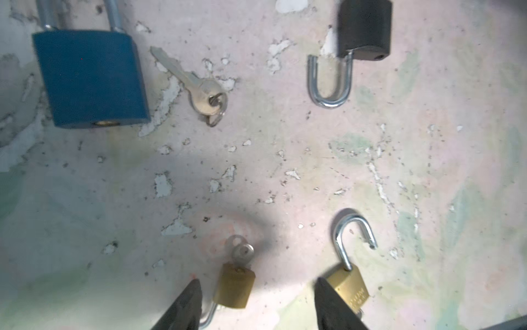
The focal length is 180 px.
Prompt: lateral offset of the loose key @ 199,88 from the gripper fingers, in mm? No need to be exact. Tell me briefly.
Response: Roughly 29 millimeters to the left.

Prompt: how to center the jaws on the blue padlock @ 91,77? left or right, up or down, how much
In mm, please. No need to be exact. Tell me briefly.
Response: You'd go 69 millimeters to the left and 89 millimeters up.

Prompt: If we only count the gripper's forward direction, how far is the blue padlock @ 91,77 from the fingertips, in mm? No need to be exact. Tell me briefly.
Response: 29 millimeters in the pointing direction.

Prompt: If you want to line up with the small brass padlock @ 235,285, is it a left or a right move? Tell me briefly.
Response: Going by the photo, left.

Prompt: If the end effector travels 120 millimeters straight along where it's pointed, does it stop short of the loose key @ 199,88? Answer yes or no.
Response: no

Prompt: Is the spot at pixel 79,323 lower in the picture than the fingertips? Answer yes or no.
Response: Yes.

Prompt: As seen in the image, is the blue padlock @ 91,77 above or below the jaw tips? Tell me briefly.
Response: The blue padlock @ 91,77 appears above the jaw tips in the image.

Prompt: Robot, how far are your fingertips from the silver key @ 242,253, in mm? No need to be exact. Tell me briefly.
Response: Close to 26 millimeters.

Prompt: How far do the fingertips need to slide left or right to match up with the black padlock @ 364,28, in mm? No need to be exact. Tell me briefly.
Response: Just about 65 millimeters to the right.

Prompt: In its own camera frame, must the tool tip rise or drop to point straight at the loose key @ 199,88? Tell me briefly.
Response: Nudge it up.

